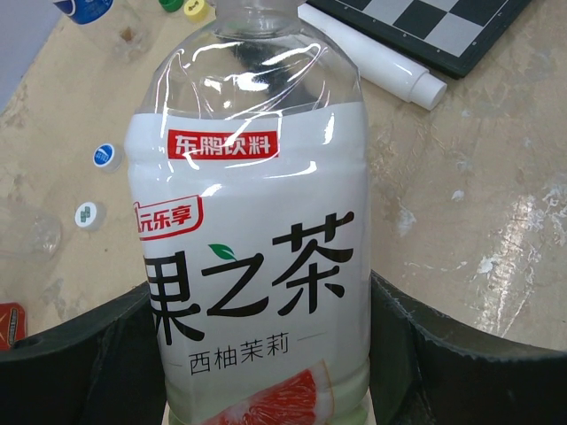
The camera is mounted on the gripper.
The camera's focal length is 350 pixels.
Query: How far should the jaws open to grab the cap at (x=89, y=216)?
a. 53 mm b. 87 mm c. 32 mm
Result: c. 32 mm
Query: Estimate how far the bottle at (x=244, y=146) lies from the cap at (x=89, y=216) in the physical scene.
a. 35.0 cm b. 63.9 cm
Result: a. 35.0 cm
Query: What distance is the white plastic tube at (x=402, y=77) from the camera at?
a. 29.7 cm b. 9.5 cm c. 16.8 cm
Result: a. 29.7 cm
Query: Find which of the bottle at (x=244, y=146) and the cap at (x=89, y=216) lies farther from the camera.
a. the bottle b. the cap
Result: b. the cap
